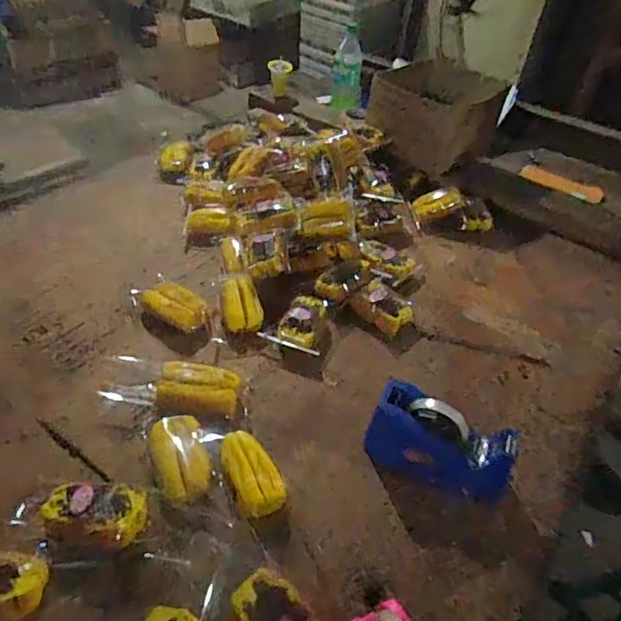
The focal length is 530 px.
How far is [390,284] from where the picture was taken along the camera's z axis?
40.01 inches

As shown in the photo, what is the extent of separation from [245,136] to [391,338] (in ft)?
2.14

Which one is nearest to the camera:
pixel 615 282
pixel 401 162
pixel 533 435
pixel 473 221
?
pixel 533 435

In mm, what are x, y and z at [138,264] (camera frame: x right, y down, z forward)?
(-343, -93, 1045)

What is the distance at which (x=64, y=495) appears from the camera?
0.66 metres

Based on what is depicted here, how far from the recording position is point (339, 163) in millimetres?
1132

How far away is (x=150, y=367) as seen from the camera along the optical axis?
0.86 metres

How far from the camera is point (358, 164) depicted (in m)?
1.19

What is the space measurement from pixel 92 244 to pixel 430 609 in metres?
0.88

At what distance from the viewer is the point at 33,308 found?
0.93 meters

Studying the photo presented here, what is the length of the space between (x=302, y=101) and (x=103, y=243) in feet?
2.70

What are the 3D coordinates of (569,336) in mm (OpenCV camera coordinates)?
(482, 48, 982)

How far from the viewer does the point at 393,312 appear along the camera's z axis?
3.149ft

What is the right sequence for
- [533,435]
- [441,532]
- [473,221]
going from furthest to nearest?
[473,221]
[533,435]
[441,532]

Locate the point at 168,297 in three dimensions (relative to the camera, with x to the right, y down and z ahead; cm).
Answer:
(-25.2, -2.5, 93.1)

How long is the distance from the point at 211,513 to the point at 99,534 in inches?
5.16

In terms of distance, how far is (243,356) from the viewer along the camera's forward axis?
896mm

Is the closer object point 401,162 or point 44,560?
point 44,560

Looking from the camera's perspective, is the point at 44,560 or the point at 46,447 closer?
the point at 44,560

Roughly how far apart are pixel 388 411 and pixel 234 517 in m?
0.25

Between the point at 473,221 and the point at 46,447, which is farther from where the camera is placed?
the point at 473,221

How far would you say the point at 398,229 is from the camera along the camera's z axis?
3.792 ft

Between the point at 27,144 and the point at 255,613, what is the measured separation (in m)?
2.35
